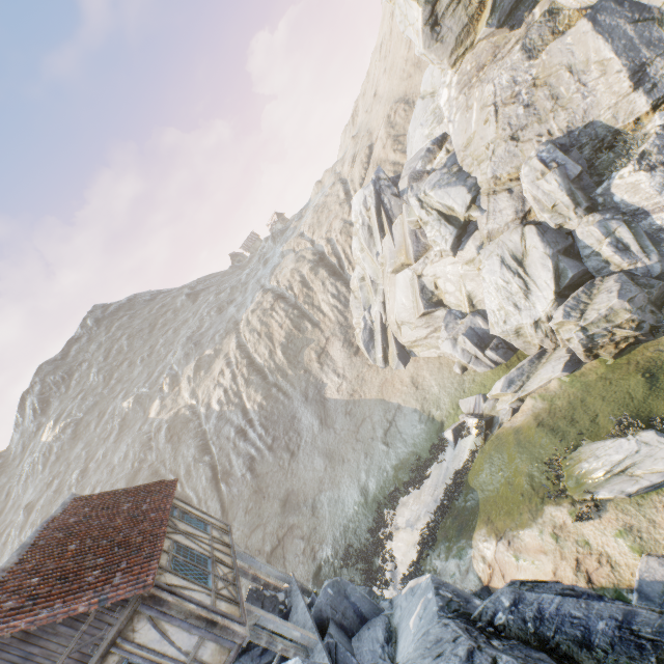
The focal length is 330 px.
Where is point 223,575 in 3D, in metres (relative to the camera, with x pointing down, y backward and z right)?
(7.78, -10.62, -3.47)

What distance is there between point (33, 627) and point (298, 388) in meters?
29.5

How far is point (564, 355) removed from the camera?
645 inches

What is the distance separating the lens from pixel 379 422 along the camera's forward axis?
26.7 metres

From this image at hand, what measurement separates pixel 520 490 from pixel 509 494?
57cm

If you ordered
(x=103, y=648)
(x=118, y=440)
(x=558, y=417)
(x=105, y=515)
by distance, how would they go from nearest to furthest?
(x=103, y=648), (x=105, y=515), (x=558, y=417), (x=118, y=440)

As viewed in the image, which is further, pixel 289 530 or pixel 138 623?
pixel 289 530

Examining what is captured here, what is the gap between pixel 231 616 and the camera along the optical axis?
895 centimetres

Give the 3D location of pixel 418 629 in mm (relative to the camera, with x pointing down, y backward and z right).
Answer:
(8198, -9156, 2389)

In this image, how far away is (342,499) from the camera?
987 inches

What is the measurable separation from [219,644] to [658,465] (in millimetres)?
13700

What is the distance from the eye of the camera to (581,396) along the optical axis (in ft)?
47.5

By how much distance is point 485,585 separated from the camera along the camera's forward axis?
12969 millimetres

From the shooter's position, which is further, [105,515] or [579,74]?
[579,74]

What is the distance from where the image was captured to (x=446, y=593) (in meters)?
9.62

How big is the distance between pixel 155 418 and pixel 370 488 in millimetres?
43134

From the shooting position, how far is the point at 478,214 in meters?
20.5

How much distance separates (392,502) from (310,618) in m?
10.8

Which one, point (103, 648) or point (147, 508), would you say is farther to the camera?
point (147, 508)

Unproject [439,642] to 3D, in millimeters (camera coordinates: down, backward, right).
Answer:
(5751, -6145, 1987)

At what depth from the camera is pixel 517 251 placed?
18.7 meters

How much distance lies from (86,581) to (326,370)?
27631mm

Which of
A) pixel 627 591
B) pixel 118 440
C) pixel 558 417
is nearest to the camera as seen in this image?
pixel 627 591
